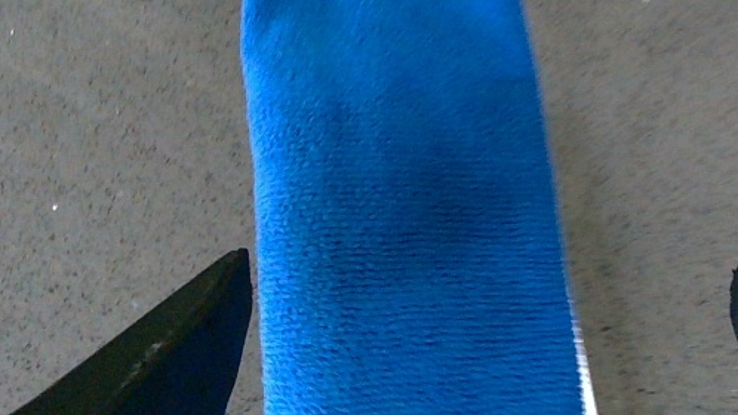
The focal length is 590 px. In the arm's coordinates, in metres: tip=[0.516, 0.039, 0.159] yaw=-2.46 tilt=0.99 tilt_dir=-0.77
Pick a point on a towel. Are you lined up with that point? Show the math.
Towel: at (405, 203)
Spot straight below the gripper: (504, 337)
Gap right in the picture ≈ -0.026 m
Gap up in the picture ≈ 0.036 m
Picture right, in the arm's axes = (cos(yaw), sin(yaw)) = (cos(-2.46), sin(-2.46)) = (-0.777, -0.630)
Picture up, in the arm's axes = (-sin(yaw), cos(yaw)) = (0.630, -0.777)
Move = gap right × picture right + gap up × picture up = -0.026 × (-0.777, -0.630) + 0.036 × (0.630, -0.777) = (0.043, -0.012) m
Target = tip + move = (0.516, 0.039) + (0.043, -0.012) = (0.559, 0.027) m
Length of the move = √(0.043² + (-0.012)²) = 0.045 m
Lined up (within 0.02 m)? 0.045 ≥ 0.02, so no
